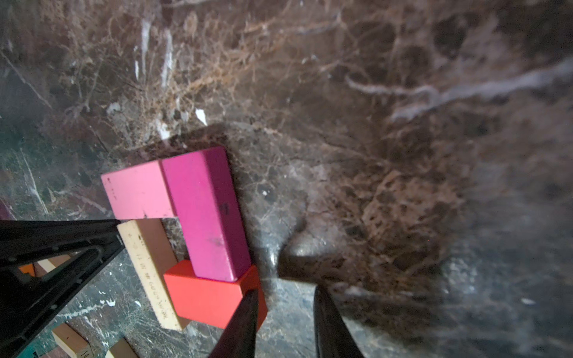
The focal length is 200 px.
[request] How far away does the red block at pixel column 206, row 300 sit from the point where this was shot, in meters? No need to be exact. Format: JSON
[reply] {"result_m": 0.11}
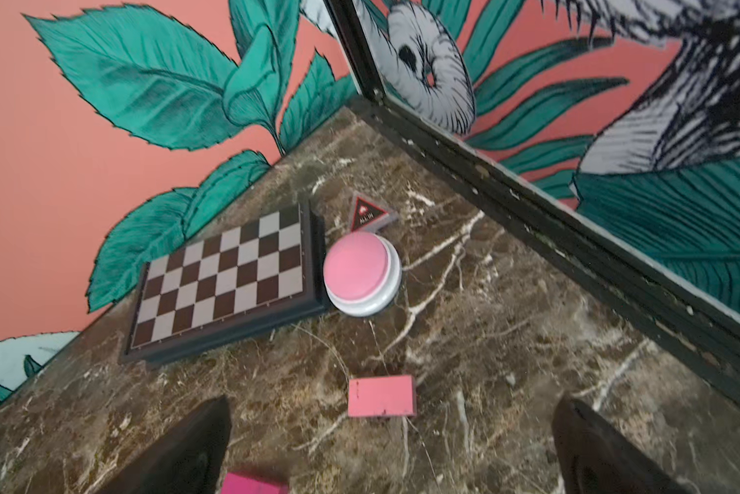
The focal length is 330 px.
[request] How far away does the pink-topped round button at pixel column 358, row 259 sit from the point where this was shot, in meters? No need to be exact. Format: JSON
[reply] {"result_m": 0.35}
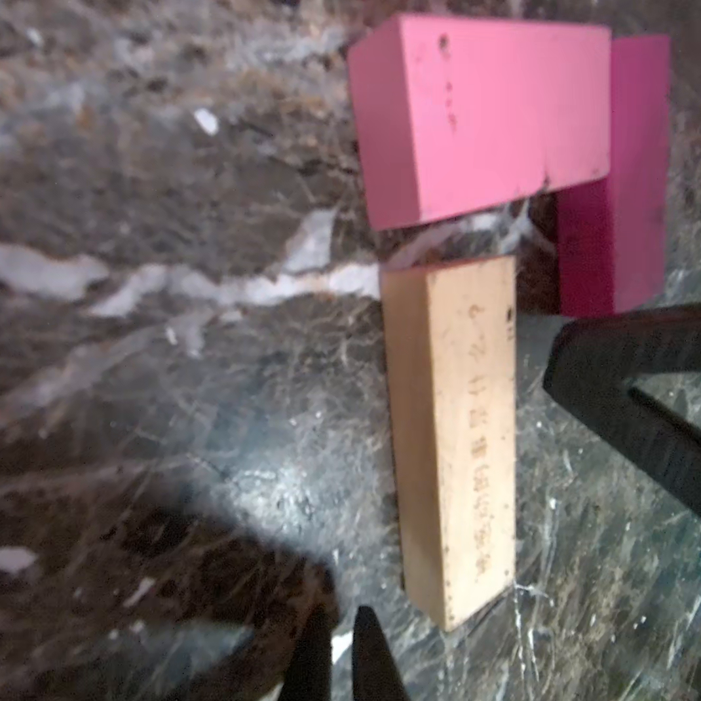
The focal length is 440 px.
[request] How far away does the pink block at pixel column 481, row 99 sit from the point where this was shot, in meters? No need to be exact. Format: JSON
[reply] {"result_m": 0.08}
